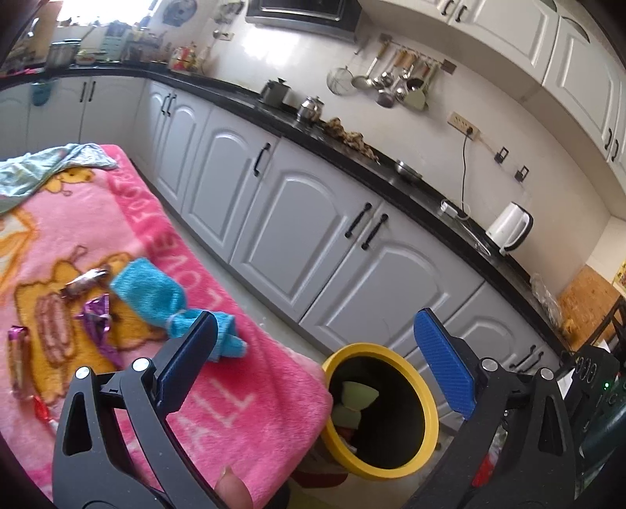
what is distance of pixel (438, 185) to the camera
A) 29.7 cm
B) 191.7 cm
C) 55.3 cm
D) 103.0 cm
D
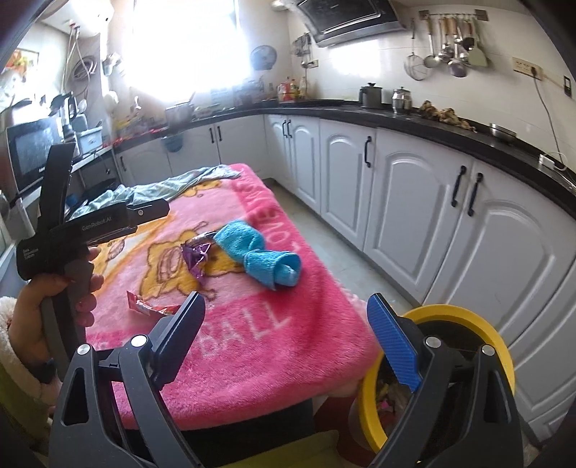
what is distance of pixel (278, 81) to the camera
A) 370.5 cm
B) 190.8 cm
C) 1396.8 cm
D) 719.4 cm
B
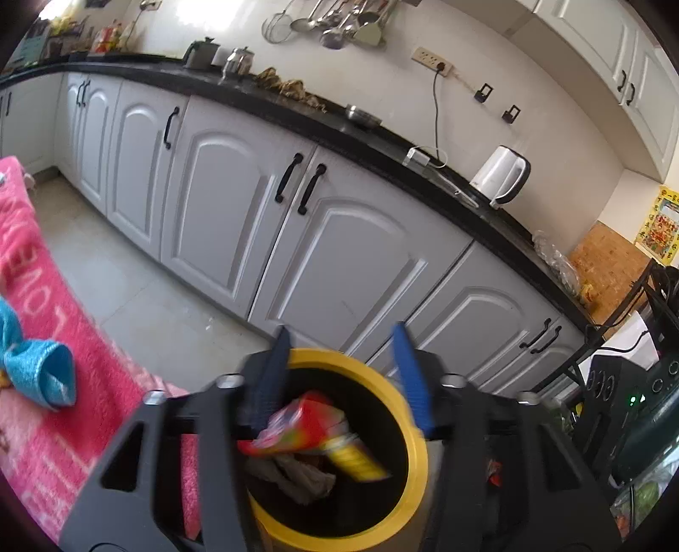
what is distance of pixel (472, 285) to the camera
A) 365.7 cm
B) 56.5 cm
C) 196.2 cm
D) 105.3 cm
B
